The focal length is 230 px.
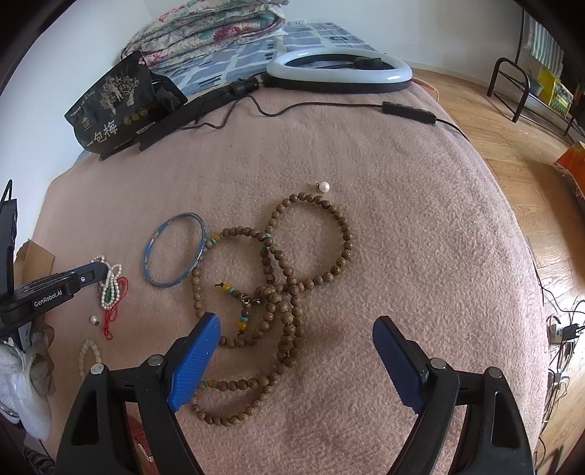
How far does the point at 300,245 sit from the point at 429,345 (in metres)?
0.111

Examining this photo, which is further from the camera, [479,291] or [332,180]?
[332,180]

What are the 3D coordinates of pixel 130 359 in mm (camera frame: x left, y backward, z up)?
(137, -136, -88)

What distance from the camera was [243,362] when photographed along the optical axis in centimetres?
12.8

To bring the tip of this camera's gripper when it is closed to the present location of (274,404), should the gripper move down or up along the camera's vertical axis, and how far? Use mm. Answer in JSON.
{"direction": "down", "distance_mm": 56}

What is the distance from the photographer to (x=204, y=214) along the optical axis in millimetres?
184

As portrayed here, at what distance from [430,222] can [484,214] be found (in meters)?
0.064

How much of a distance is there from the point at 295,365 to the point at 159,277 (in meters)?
0.130

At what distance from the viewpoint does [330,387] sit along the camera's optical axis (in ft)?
0.378

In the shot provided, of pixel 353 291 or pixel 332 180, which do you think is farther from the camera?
pixel 332 180

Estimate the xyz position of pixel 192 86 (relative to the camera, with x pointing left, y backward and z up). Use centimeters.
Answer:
(25.9, -40.7, 42.5)

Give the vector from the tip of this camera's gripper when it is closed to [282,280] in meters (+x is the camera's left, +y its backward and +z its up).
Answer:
(0.009, -0.018, 0.019)

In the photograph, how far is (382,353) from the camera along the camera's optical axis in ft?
0.318

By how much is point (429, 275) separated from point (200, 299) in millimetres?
160

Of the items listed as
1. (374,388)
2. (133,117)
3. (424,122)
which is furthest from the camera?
(133,117)

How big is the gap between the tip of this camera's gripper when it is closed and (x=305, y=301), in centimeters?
1.3

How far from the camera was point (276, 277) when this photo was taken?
0.149m

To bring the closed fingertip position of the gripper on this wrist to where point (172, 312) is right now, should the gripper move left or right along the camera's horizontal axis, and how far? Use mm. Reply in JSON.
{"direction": "left", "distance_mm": 94}

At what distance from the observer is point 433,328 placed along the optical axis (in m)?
0.118

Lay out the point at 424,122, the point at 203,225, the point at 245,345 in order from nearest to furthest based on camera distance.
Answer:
the point at 245,345
the point at 203,225
the point at 424,122

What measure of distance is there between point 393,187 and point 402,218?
1.20 inches

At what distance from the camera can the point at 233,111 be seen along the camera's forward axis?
26.0 cm

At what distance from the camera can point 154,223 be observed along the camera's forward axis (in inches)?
7.56

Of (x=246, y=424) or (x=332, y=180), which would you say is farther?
(x=332, y=180)

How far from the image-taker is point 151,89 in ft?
0.689

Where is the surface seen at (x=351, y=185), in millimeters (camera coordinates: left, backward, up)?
(-46, -172, 55)

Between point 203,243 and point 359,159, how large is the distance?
0.152 metres
